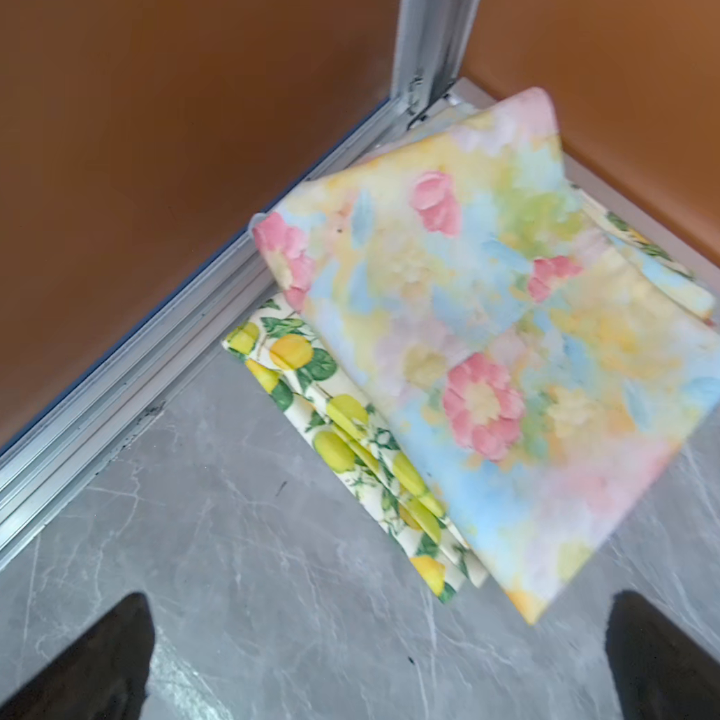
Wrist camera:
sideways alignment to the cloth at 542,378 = right 8.1 centimetres
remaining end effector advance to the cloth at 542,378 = 15.0 centimetres
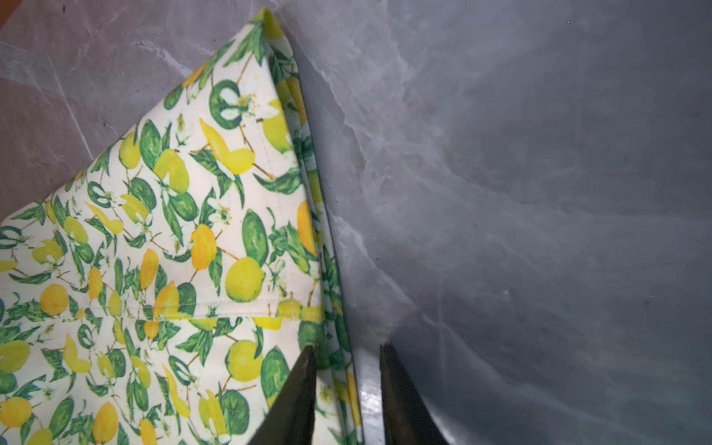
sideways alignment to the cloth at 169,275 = left 10.9 centimetres
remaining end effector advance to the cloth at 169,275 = 5.7 centimetres
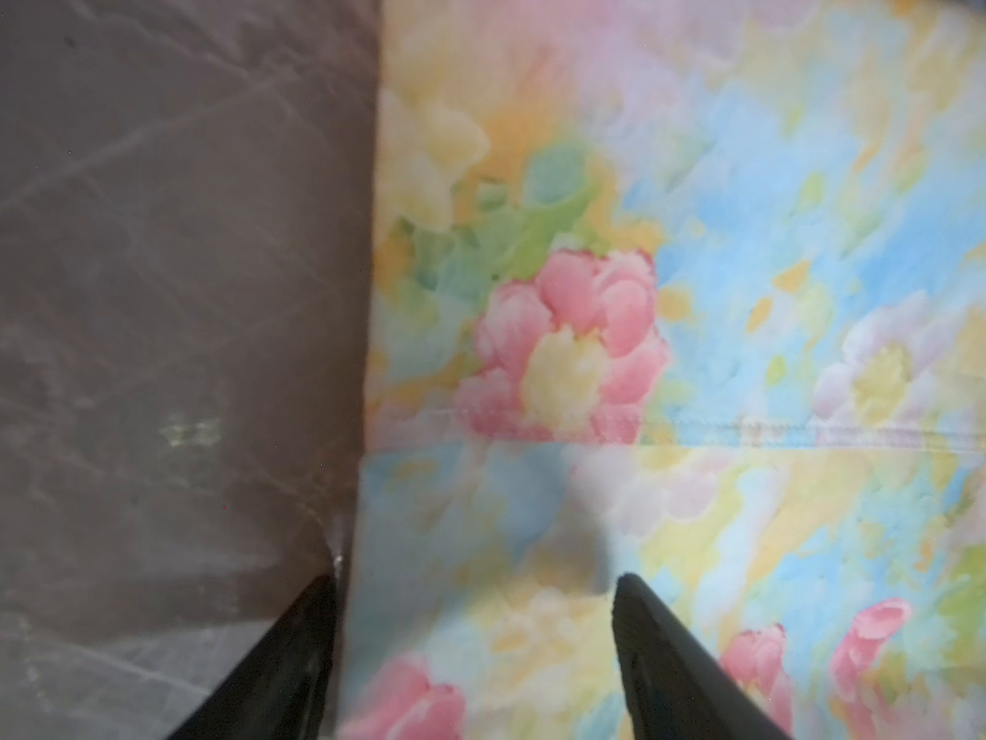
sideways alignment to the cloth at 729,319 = right 5.3 centimetres
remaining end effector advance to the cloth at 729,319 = 2.0 centimetres
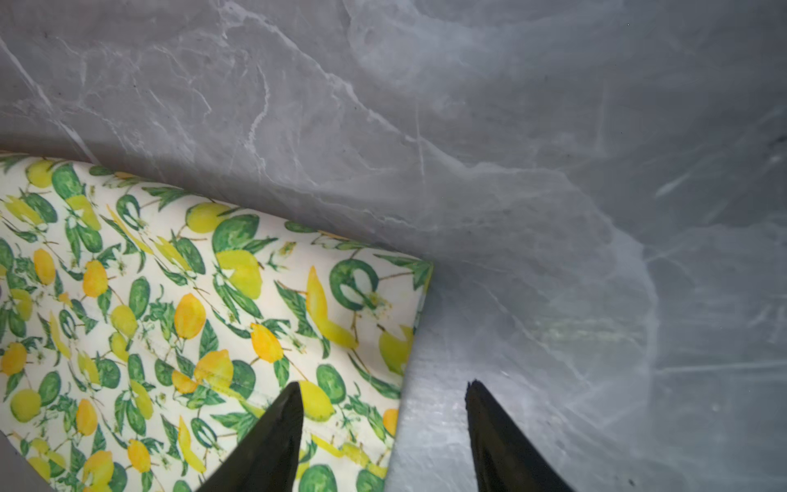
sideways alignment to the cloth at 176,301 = left 12.3 centimetres
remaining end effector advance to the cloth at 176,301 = 6.6 centimetres
